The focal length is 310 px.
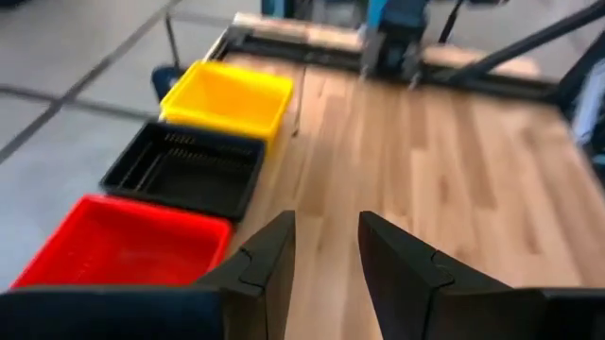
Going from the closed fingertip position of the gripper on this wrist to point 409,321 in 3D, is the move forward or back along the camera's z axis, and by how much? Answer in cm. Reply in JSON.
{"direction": "back", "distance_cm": 4.1}

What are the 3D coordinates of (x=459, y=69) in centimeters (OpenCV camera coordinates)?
(33.1, -22.1, 64.8)

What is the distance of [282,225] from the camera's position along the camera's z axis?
0.297 ft

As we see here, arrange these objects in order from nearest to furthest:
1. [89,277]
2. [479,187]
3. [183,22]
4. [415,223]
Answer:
[89,277] → [415,223] → [479,187] → [183,22]

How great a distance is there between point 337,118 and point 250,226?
27.3cm

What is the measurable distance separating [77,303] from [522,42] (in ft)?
2.457

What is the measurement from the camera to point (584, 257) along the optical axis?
43.1 centimetres

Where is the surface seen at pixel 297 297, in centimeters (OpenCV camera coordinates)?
(-0.9, 15.2, 37.1)

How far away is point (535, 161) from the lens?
54.6 cm

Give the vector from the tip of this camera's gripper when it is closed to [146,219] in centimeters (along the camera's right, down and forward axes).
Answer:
(-17.1, 2.8, 20.0)

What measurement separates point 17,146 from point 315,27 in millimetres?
1726

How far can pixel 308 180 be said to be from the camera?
484 millimetres

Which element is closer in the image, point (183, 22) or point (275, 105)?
point (275, 105)

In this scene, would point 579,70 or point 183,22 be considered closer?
point 579,70

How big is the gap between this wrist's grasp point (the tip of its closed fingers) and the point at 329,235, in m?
0.325

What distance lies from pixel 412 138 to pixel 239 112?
0.313 meters

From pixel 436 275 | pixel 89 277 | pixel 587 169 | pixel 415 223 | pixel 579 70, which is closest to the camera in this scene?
pixel 436 275

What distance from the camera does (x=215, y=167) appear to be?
45.7 centimetres

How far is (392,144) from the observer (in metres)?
0.550

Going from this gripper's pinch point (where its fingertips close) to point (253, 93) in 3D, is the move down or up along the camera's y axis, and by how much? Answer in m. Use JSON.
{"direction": "up", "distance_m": 0.142}

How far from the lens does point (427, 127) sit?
23.00 inches

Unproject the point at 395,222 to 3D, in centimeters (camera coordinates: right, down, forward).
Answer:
(13.2, 7.2, 44.7)

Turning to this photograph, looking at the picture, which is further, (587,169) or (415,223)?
(587,169)

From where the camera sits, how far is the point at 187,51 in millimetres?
2221

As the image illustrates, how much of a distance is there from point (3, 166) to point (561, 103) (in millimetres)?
2197

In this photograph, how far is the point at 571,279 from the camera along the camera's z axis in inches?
16.10

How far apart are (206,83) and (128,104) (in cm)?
166.6
